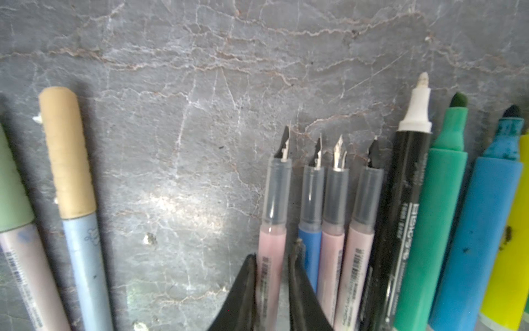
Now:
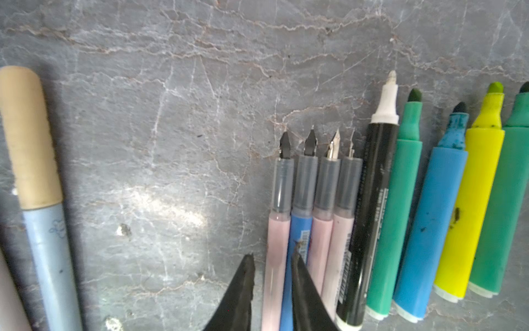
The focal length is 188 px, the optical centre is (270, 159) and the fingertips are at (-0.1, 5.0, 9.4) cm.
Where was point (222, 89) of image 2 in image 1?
[243, 99]
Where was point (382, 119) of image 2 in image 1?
[409, 126]
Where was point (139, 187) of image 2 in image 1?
[164, 197]
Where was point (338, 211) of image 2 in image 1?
[356, 226]
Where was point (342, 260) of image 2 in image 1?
[360, 279]
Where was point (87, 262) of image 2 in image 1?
[117, 268]
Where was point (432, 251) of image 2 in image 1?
[478, 275]
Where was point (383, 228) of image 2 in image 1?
[414, 246]
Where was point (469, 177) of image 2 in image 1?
[525, 192]
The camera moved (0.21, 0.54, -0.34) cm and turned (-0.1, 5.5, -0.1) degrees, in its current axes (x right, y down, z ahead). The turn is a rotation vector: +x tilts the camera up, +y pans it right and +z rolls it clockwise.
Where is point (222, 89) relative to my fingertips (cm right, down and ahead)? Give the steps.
In image 1: (243, 99)
Lens distortion: small
Corrected for the turn = (243, 99) rotated by (0.1, -5.5, 0.1) degrees = (224, 97)
Disparity in y = 97 - 89 = 8 px, too small to triangulate
Depth by eye ≈ 9.8 cm
Right of the camera ≈ -2.5 cm
Down from the camera ≈ -3.4 cm
Offset = (right, down, depth) - fingertips = (-2.5, -3.4, 9.8) - (-0.1, 5.0, 9.4) = (-2.4, -8.4, 0.4) cm
Between the fingers? no
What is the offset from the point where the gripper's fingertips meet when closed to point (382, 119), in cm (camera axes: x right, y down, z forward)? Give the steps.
In image 1: (409, 126)
Lens distortion: small
Corrected for the turn = (409, 126) rotated by (0.1, -5.5, 0.1) degrees = (383, 128)
Disparity in y = 128 - 119 = 9 px, too small to triangulate
Depth by eye ≈ 9.7 cm
Right of the camera ≈ 5.7 cm
Down from the camera ≈ -1.9 cm
Offset = (right, down, depth) - fingertips = (5.7, -1.9, 9.7) - (-0.1, 5.0, 9.4) = (5.8, -6.9, 0.3) cm
Between the fingers? no
